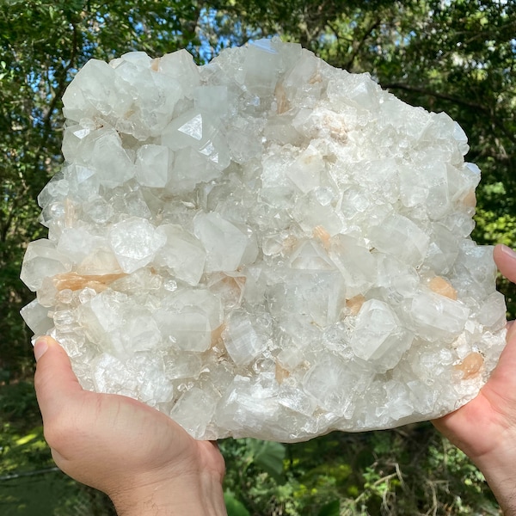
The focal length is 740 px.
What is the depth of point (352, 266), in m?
0.424
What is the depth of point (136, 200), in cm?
43.9
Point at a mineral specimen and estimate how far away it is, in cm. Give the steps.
Position in the image: (262, 246)
Edge pixels: (52, 181), (503, 325)
Size in the image = sqrt((503 - 52)^2 + (325 - 181)^2) = 473 px
Real size: about 27.5 cm
Distance = focal length * real size / size in the image = 740 * 27.5 / 473 = 43.0 cm
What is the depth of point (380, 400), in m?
0.416
